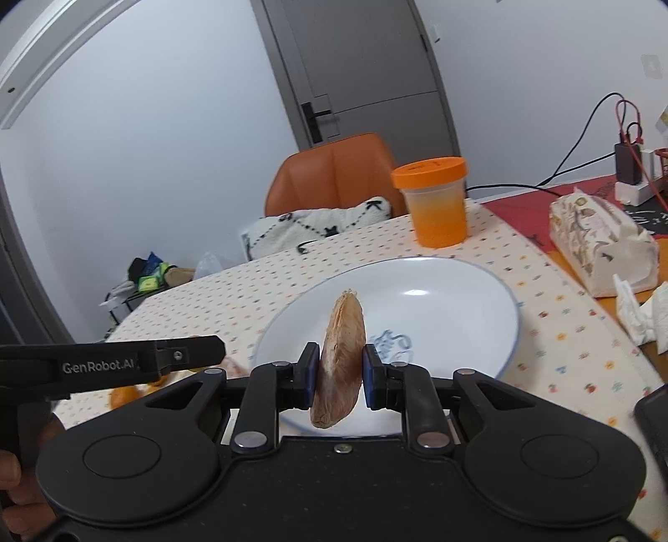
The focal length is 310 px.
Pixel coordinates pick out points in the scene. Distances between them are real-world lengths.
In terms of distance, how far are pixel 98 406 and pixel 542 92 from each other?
1.290 metres

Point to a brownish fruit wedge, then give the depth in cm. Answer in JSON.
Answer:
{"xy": [340, 359], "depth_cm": 11.9}

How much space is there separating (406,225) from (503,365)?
37.9 cm

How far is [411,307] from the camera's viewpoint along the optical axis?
0.927 feet

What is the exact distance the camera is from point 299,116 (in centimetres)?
151.8

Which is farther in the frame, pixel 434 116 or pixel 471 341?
pixel 434 116

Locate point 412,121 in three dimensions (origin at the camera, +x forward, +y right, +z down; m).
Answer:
(1.550, 0.385, -0.857)

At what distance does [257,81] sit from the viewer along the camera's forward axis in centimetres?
142.6

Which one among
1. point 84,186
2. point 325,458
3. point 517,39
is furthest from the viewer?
point 84,186

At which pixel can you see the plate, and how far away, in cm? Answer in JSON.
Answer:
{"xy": [459, 292], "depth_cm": 25.9}

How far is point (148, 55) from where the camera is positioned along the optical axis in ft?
4.123

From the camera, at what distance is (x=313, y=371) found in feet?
0.358

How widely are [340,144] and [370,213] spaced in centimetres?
30.7

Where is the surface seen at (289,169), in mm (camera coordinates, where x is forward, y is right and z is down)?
(1004, -182, -363)

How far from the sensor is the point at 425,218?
1.281 ft

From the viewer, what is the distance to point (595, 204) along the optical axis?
0.221 m

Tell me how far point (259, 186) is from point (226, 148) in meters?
0.301

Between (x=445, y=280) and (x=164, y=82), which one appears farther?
(x=164, y=82)

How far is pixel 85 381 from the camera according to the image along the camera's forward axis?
8.2cm
